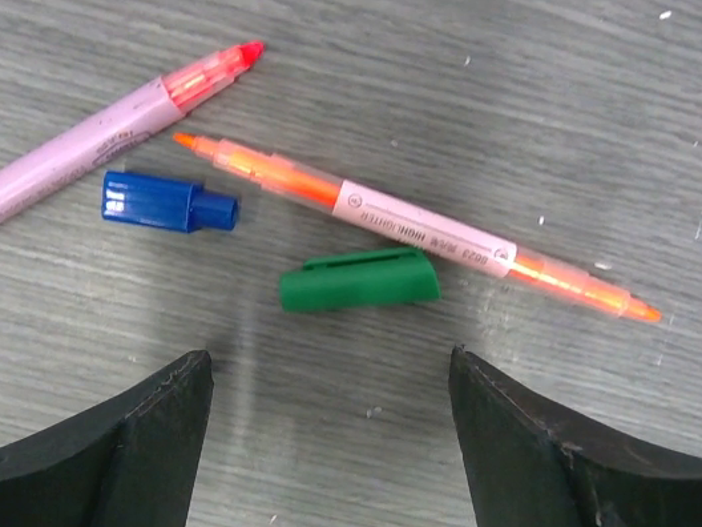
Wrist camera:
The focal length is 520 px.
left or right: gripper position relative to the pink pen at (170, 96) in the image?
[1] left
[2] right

2

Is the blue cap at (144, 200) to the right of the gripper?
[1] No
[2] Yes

1

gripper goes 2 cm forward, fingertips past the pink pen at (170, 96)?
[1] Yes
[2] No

2

